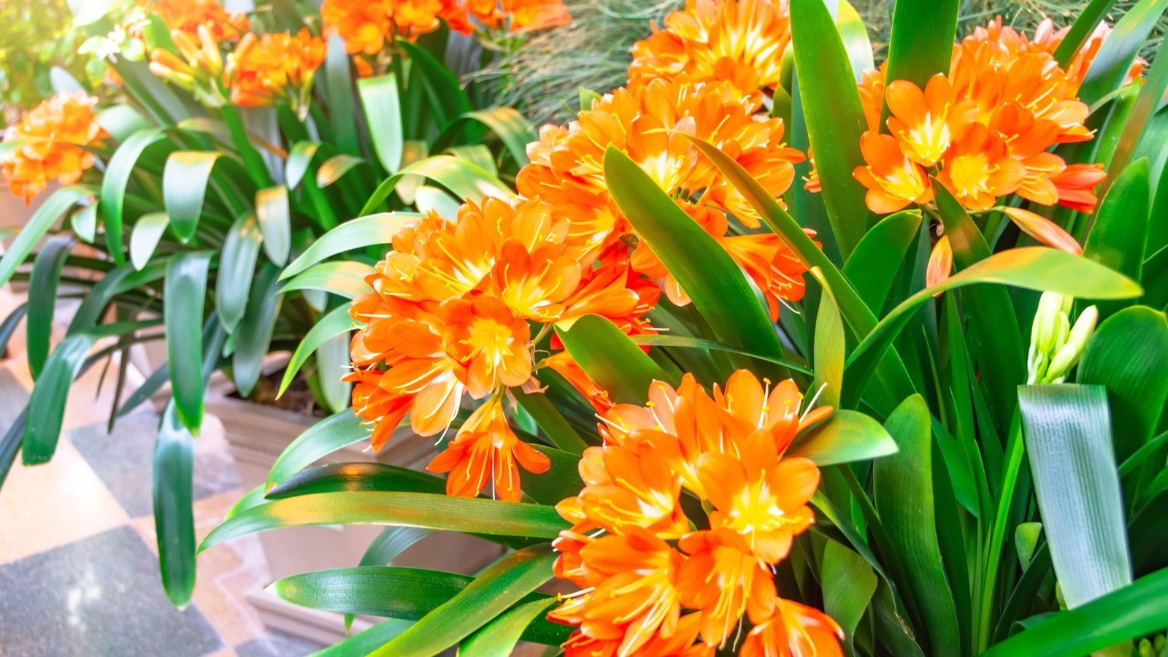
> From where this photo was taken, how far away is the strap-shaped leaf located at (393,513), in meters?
0.81 m
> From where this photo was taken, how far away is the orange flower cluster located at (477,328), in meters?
0.77 m
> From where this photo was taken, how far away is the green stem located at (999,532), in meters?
0.78 m
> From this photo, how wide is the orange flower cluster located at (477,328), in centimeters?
20 cm
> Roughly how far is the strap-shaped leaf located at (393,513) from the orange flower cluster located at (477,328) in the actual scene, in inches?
6 in
